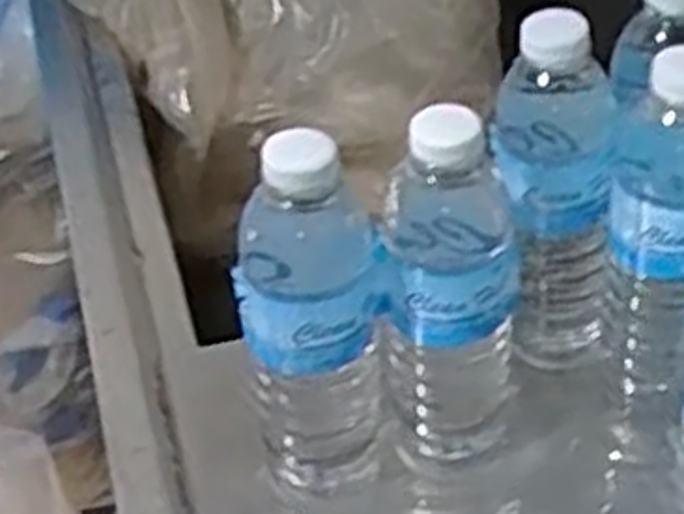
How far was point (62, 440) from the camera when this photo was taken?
57.95 inches

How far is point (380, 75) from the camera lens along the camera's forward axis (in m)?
0.975

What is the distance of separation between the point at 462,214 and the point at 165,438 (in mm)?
201

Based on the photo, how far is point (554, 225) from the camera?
2.065ft

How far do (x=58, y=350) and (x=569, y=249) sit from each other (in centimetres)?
86.7

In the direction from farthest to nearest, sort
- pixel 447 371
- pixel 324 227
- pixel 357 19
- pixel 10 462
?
1. pixel 10 462
2. pixel 357 19
3. pixel 447 371
4. pixel 324 227

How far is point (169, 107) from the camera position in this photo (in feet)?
3.176

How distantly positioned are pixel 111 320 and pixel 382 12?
13.57 inches

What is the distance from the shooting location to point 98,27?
1.023 m

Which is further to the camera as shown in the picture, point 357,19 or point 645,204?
point 357,19

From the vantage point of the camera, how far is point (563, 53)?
1.925ft

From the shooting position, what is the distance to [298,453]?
0.621m

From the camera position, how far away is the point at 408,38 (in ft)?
3.165

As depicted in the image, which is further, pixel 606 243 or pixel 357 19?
pixel 357 19

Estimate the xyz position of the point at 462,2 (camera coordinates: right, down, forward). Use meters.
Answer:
(0.093, -0.196, 0.956)

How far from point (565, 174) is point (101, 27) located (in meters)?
0.526

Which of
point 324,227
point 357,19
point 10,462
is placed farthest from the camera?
point 10,462

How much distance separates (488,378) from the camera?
2.021 feet

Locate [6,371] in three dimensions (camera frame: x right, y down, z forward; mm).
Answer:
(-369, 126, 1406)

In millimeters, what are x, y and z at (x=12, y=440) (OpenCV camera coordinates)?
(-277, 155, 1071)

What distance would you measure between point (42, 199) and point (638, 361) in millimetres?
786

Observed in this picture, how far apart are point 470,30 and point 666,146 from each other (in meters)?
0.424

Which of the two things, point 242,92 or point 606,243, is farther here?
point 242,92
